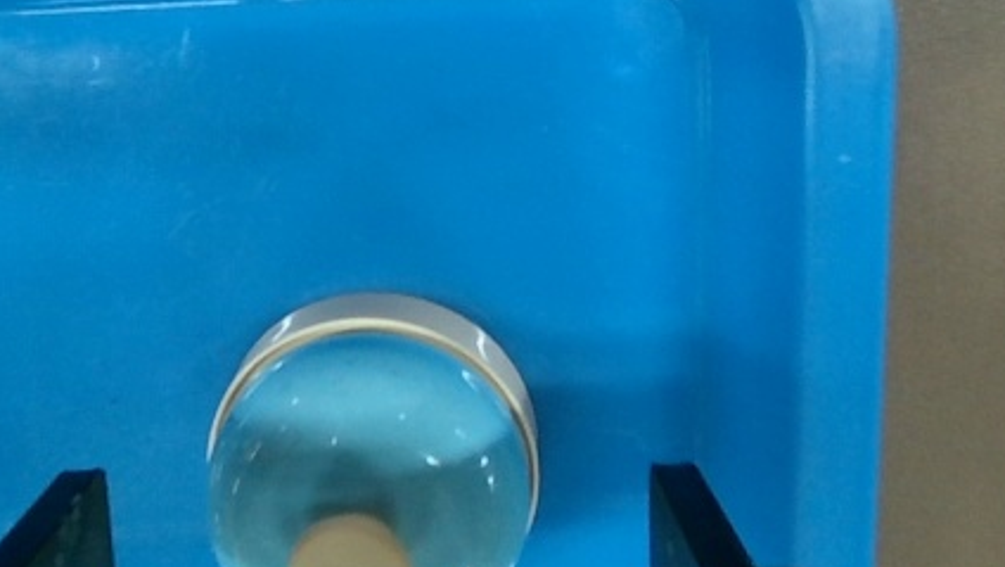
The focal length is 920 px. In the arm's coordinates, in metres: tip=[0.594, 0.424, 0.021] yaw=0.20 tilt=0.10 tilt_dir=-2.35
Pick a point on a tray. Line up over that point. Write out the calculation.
Tray: at (36, 126)
Going straight down, the gripper lands at: (378, 482)
Gap right in the image ~ -0.068 m
Gap up in the image ~ 0.062 m
Image right, in the arm's axes = (cos(yaw), sin(yaw)) = (cos(0.20), sin(0.20)) = (0.980, 0.199)
Image up, in the arm's axes = (-sin(yaw), cos(yaw)) = (-0.199, 0.980)
Move = gap right * image right + gap up * image up = -0.068 * (0.980, 0.199) + 0.062 * (-0.199, 0.980) = (-0.079, 0.047) m
Goal = tip + move = (0.594, 0.424) + (-0.079, 0.047) = (0.515, 0.471) m
Distance to move = sqrt((-0.079)**2 + 0.047**2) = 0.092 m
Lined up to begin with (within 0.02 m)? 0.092 >= 0.02, so no
